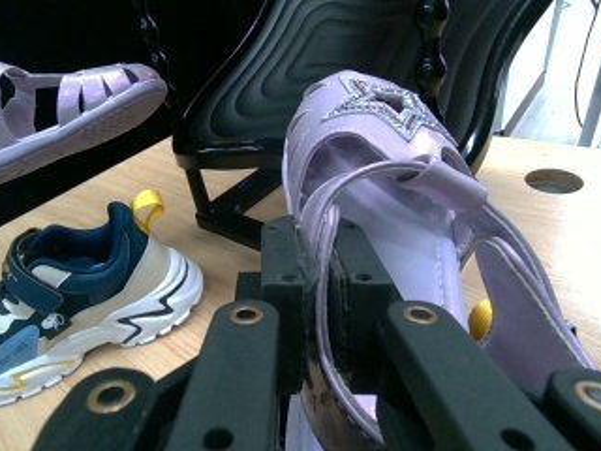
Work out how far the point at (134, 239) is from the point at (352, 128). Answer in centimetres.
22.7 centimetres
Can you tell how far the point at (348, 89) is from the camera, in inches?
5.7 inches
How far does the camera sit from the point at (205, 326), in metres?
0.330 metres
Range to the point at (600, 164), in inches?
17.2 inches
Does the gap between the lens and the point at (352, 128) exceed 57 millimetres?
Yes
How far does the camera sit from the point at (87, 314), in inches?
11.5 inches
